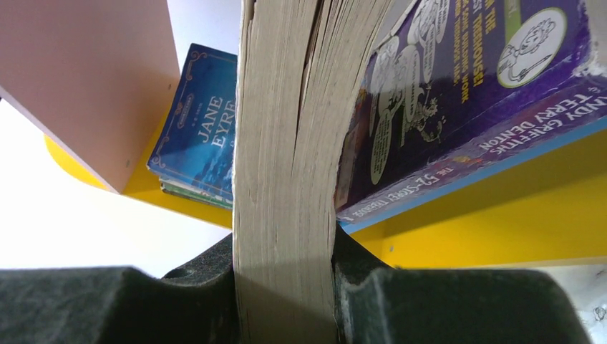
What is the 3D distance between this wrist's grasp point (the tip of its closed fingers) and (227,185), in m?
0.182

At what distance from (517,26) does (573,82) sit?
0.109 feet

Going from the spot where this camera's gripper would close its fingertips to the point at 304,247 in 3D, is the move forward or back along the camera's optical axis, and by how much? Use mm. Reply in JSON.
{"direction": "back", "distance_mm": 69}

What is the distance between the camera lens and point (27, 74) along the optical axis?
0.204 m

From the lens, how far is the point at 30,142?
67.1 centimetres

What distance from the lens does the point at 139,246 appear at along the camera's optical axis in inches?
27.60

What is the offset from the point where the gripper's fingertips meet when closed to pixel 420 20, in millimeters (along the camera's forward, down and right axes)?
(32, -109, 74)

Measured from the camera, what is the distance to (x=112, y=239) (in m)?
0.691

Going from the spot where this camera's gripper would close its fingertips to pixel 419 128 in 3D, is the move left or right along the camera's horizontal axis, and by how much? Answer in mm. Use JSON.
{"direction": "right", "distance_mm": 60}

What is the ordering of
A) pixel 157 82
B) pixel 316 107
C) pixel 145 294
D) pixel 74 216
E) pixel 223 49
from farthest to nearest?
pixel 74 216, pixel 223 49, pixel 157 82, pixel 316 107, pixel 145 294

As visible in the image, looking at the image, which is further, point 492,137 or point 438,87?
point 438,87

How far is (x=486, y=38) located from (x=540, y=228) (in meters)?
0.194

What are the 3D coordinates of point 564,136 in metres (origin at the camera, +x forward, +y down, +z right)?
(0.097, -0.012, 0.081)

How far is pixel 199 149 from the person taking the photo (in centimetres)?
32.7

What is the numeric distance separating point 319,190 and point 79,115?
288 millimetres

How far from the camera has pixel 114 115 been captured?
33.3 cm

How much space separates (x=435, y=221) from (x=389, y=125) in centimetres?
23.6

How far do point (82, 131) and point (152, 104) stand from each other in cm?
14.2

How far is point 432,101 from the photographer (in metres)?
0.140

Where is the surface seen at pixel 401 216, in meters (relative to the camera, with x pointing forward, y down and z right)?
(0.459, 0.063, 0.141)

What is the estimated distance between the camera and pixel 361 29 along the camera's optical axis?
0.071m

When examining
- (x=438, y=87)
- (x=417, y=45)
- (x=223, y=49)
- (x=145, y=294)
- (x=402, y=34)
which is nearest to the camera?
(x=145, y=294)

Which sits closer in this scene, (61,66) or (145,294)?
(145,294)

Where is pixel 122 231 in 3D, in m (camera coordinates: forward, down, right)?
(0.697, 0.130, -0.416)

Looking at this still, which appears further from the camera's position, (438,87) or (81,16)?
(81,16)

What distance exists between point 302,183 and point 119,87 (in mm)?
325

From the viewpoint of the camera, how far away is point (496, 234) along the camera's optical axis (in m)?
0.279
